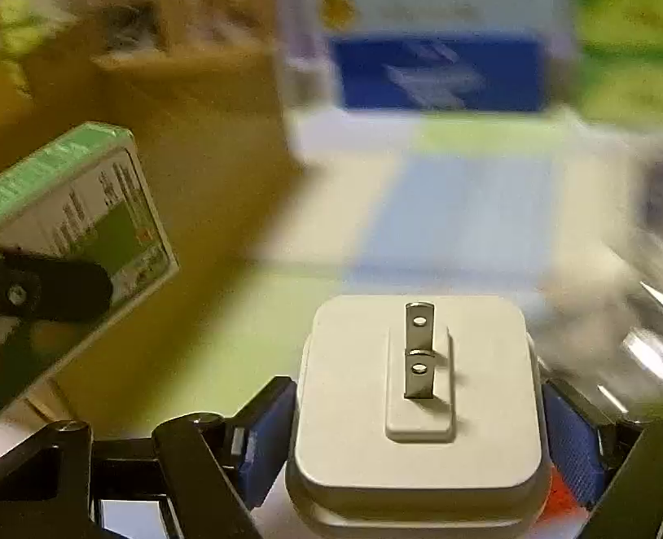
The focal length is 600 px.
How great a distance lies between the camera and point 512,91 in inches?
22.79

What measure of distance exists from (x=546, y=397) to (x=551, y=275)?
295mm

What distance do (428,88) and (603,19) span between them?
0.20m

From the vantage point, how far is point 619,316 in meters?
0.29

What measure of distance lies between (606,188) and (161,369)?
37.2 cm

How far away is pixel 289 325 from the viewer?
15.96 inches

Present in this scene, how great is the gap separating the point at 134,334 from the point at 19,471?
0.29 meters

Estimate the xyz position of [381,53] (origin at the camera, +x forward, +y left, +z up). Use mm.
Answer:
(610, -49, 226)

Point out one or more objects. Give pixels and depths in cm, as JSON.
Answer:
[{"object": "green-and-white box", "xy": [95, 211], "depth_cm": 17.2}, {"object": "white plug adapter", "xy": [417, 398], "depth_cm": 12.2}, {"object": "bench", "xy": [462, 203], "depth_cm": 48.6}]

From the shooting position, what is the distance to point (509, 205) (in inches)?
18.55

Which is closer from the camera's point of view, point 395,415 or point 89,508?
point 89,508

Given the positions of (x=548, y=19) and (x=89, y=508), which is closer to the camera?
(x=89, y=508)

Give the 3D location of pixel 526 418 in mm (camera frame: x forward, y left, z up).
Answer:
(117, -39, -31)

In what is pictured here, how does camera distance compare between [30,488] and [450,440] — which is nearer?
[30,488]

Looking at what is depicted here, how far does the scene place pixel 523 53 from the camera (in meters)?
0.55

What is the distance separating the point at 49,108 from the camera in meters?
0.52

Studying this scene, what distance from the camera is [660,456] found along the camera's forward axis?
0.08 m

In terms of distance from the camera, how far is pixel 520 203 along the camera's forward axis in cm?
47.1
